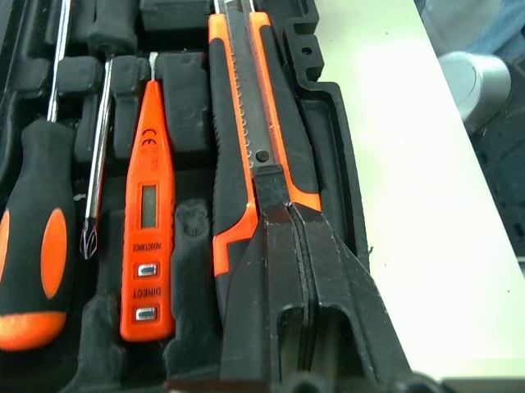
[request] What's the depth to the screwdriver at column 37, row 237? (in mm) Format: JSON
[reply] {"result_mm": 110}
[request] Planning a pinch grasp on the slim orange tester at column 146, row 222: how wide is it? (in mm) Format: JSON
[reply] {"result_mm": 17}
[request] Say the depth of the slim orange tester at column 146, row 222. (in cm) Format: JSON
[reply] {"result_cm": 11.6}
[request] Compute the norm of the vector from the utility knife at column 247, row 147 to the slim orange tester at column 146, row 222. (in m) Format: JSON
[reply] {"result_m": 0.045}
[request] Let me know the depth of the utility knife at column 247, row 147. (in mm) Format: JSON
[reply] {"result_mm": 121}
